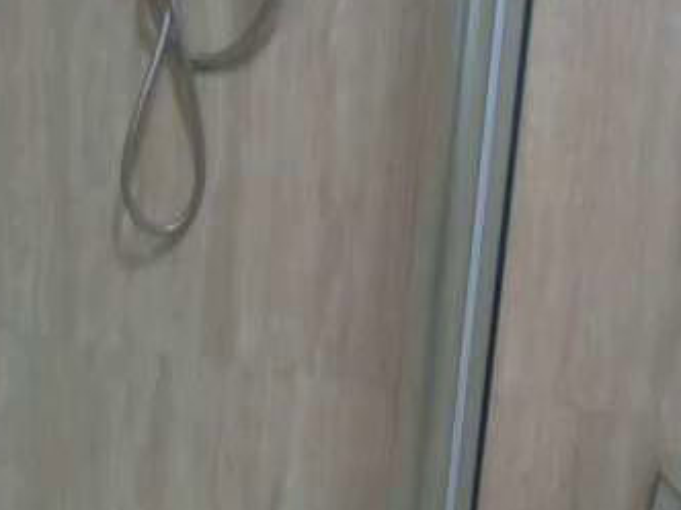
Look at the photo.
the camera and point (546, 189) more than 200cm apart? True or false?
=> false
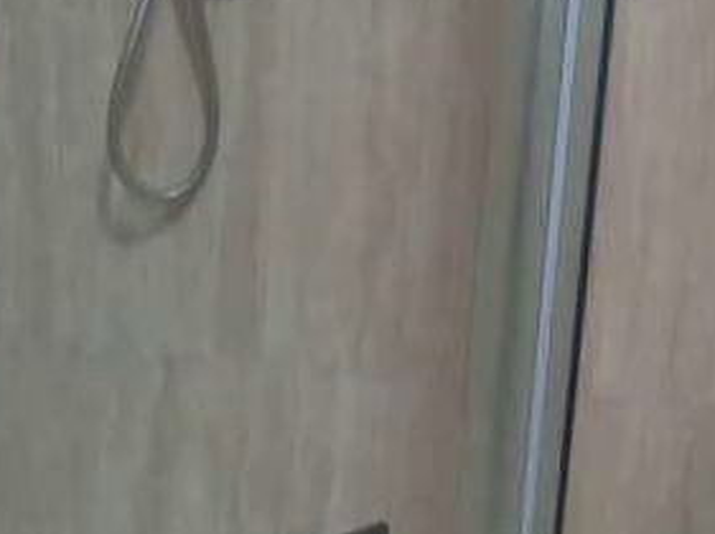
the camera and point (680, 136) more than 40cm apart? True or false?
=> true
